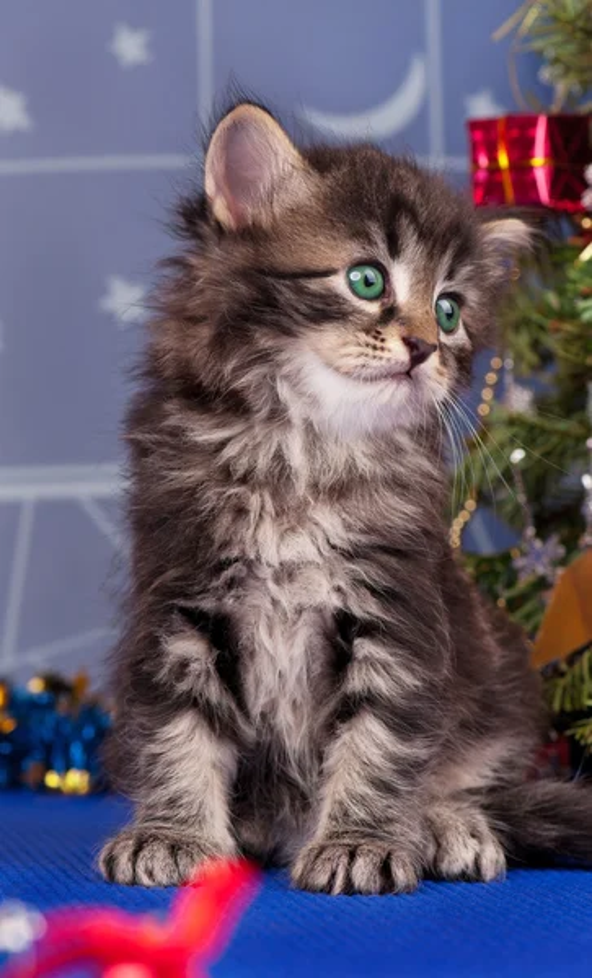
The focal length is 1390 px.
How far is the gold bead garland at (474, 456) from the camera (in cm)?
269.9
